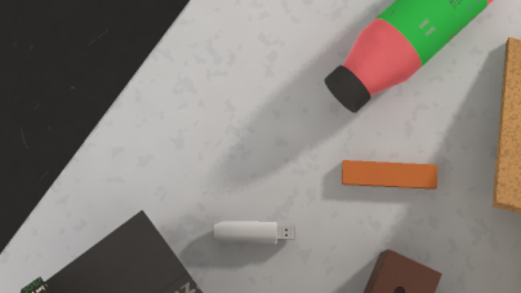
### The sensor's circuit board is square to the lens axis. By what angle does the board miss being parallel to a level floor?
9°

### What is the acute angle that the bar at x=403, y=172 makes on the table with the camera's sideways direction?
2°

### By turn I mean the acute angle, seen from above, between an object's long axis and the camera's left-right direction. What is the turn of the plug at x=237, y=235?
0°

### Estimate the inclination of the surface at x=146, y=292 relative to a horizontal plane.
0°

